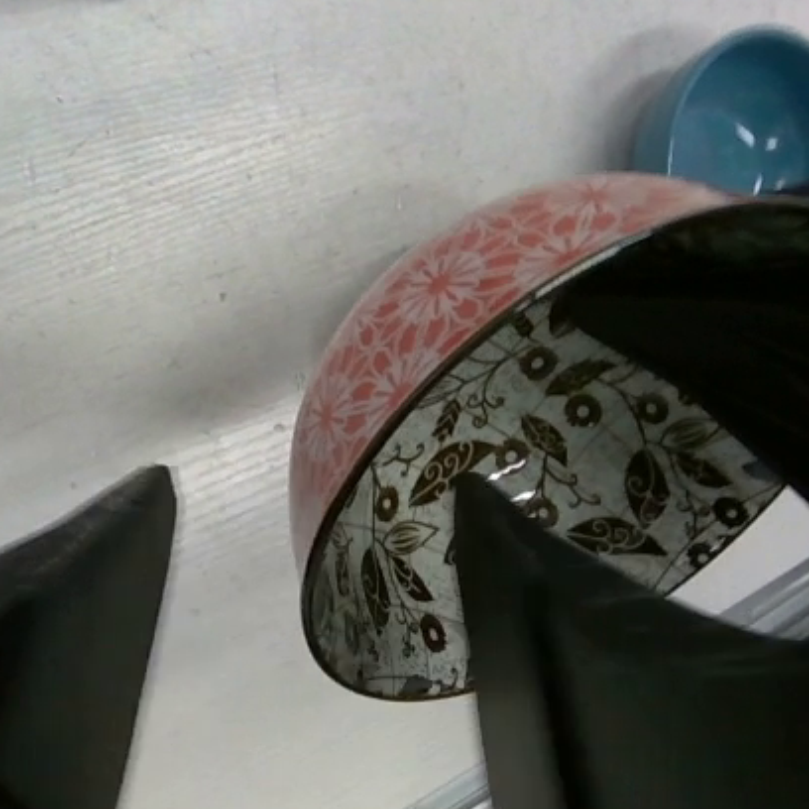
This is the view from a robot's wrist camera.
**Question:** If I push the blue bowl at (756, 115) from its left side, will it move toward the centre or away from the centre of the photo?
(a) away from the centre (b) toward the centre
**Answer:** a

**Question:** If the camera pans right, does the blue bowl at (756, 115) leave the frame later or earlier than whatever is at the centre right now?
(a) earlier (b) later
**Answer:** b

